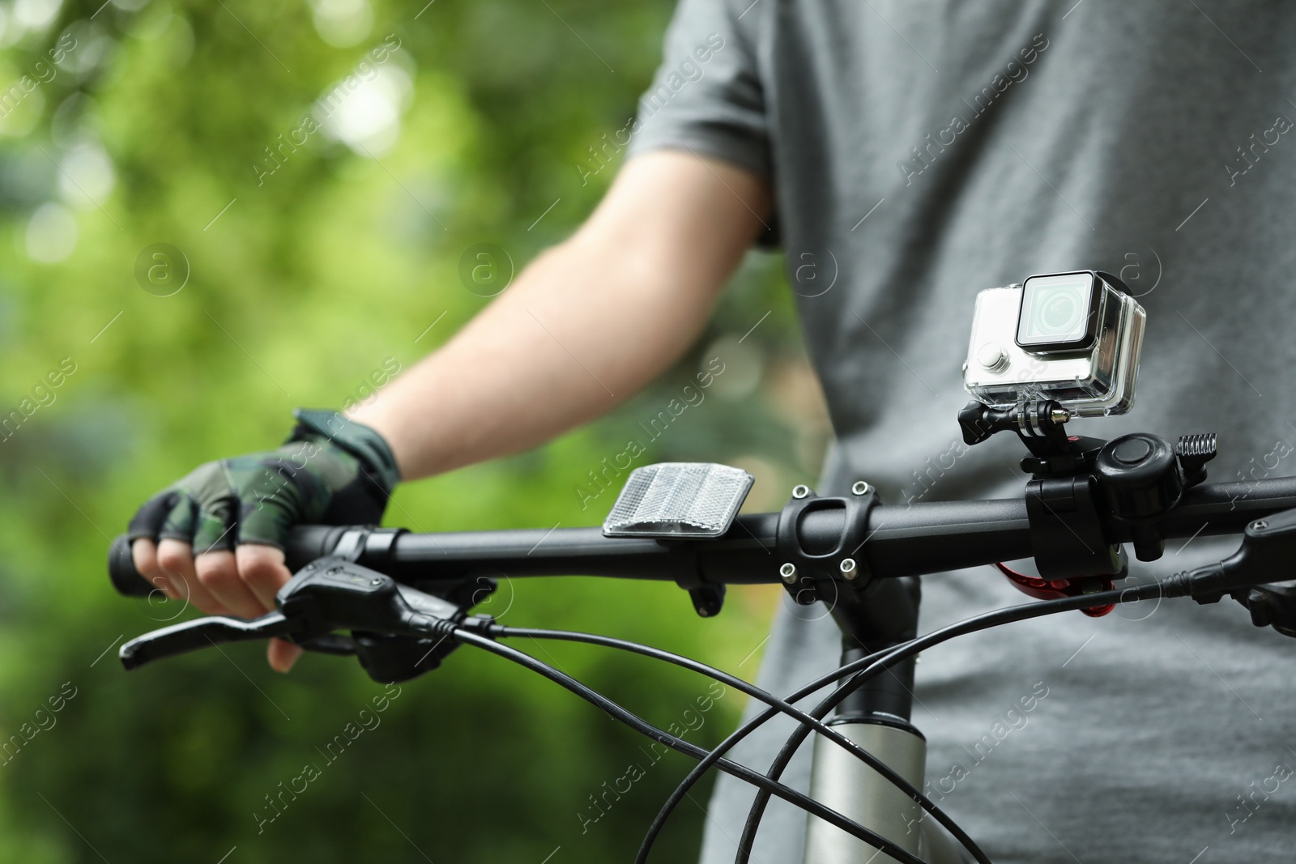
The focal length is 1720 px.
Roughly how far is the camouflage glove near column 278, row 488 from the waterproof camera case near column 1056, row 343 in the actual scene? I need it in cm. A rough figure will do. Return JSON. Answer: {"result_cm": 39}
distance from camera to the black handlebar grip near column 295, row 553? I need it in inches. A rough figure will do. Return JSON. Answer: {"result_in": 33}
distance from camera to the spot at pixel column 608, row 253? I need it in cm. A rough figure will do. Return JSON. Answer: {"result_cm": 107}
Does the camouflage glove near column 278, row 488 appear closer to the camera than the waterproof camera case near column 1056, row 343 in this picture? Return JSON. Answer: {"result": false}
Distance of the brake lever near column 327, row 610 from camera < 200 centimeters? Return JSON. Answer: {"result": true}
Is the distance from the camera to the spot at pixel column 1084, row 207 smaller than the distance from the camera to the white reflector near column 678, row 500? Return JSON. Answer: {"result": false}
